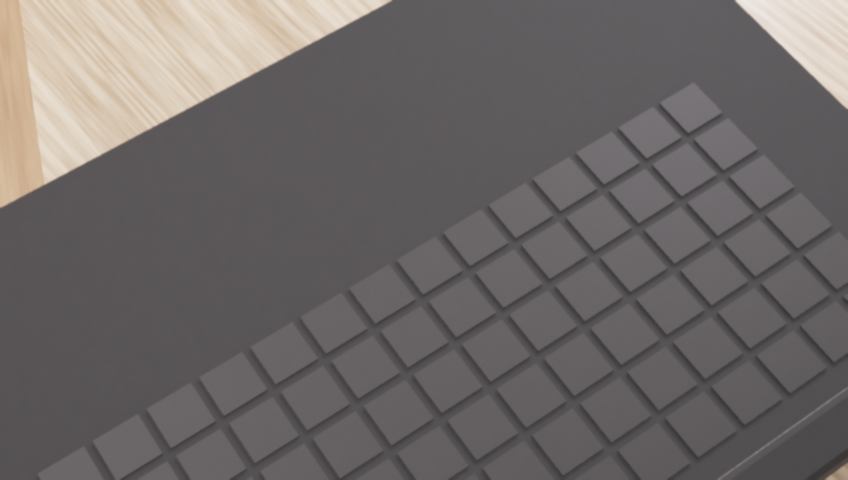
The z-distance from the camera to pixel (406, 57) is 0.491 m.
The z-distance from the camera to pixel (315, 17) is 0.518 m.
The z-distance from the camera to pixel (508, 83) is 0.485 m.
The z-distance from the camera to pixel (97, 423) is 0.419 m.
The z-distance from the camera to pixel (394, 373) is 0.427 m.
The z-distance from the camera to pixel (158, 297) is 0.441 m.
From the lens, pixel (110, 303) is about 0.440 m away.
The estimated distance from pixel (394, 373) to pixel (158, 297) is 0.083 m.
